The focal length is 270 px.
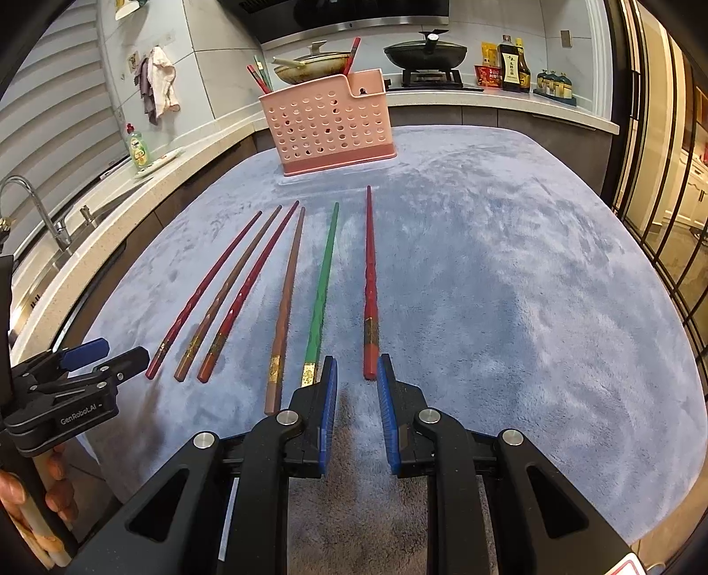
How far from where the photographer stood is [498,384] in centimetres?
12.9

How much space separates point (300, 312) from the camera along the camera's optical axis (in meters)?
0.20

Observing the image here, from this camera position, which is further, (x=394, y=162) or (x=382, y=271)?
(x=394, y=162)

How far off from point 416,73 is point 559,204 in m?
0.95

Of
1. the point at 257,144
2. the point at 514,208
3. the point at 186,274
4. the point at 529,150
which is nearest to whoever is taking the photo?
the point at 514,208

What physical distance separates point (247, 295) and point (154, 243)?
0.988 feet

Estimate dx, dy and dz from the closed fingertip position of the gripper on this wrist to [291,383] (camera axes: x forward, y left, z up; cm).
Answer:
(2.8, 4.0, -1.5)

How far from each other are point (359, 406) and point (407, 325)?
6.0 cm

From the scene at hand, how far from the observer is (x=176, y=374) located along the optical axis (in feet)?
0.57

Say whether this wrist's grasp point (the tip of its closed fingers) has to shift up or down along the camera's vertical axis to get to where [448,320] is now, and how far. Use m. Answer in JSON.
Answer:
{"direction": "up", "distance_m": 0.022}

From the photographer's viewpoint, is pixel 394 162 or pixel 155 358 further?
pixel 394 162

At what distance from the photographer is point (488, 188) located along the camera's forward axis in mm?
270

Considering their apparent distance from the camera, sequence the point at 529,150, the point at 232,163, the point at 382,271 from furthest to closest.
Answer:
the point at 232,163 → the point at 529,150 → the point at 382,271

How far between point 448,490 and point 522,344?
12.1 centimetres

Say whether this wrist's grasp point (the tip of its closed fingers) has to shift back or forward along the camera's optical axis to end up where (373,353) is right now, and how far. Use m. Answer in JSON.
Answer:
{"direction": "forward", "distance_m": 0.030}

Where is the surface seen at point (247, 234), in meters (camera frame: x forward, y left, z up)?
(0.297, 0.126, 0.073)

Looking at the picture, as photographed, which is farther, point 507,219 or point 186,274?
point 186,274

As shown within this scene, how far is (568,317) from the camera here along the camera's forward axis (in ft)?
0.47

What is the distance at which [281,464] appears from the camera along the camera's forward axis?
61 mm

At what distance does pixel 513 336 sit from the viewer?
14.6 centimetres

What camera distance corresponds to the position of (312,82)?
0.953 ft

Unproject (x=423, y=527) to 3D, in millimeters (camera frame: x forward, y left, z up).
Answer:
(89, -31, -104)

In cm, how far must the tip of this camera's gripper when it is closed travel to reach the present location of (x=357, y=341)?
4.2

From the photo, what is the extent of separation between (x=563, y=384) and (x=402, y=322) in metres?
0.11

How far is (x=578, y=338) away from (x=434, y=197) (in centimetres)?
20.1

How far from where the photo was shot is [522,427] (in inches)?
4.31

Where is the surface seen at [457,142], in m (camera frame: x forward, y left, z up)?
(0.402, -0.179, 0.273)
